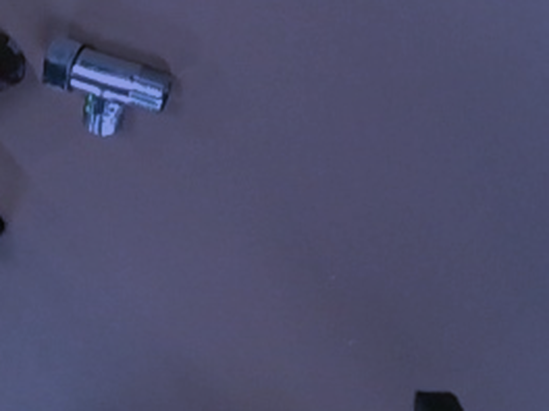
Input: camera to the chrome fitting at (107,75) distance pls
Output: around 14.2 inches
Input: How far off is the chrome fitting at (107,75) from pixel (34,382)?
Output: around 9.4 inches
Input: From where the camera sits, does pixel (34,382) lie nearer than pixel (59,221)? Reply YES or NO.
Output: NO
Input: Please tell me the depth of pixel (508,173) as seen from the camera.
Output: around 14.3 inches
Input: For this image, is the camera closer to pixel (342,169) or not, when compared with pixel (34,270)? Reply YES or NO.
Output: YES
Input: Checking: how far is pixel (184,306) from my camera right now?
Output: around 17.6 inches
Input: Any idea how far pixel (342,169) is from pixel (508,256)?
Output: around 3.5 inches
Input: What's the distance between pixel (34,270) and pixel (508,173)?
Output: around 10.4 inches
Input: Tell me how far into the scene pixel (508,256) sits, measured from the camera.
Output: around 15.2 inches
